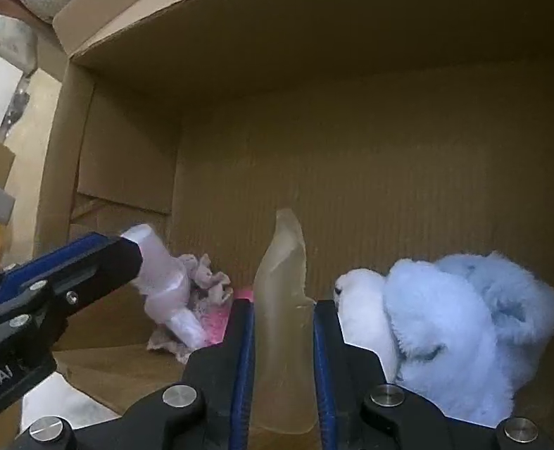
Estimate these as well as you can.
Work out how far the surface at x=317, y=127 is from the camera's viewpoint. Along the camera's viewing axis, the surface at x=317, y=127 is 24.4 centimetres out.
depth from camera for the surface at x=93, y=79 The surface at x=93, y=79 has a depth from the camera of 24.5 centimetres.
Is it the case that the surface at x=259, y=154 is closer to the camera than the surface at x=424, y=370? Write 1 for yes and 0 for no. 0
